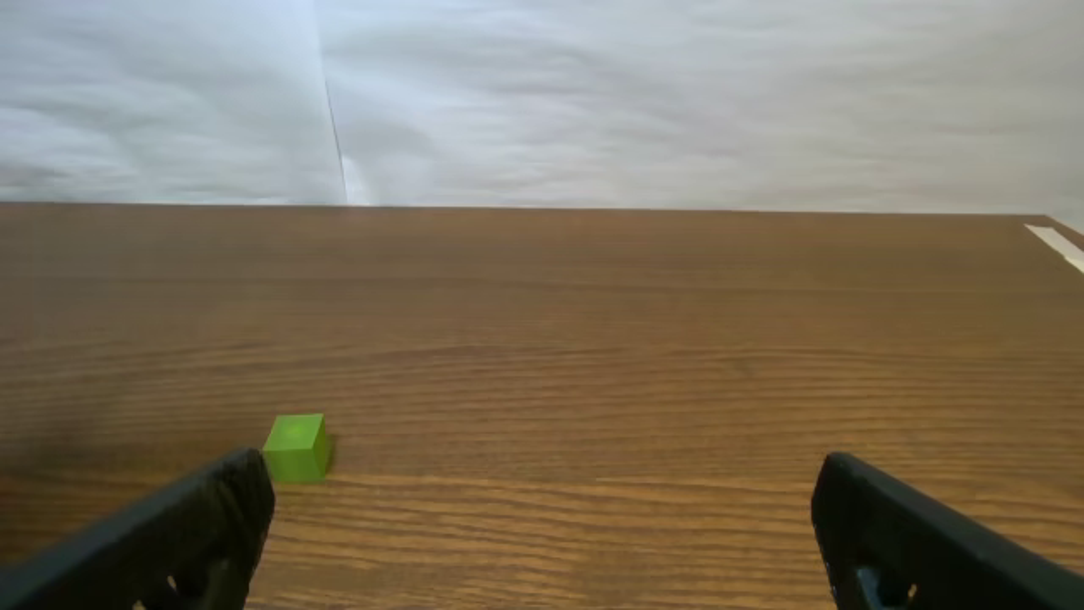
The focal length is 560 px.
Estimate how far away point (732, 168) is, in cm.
60.4
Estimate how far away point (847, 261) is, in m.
0.532
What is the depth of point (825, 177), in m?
0.608
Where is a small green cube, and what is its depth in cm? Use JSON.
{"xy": [295, 448], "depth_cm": 29.4}
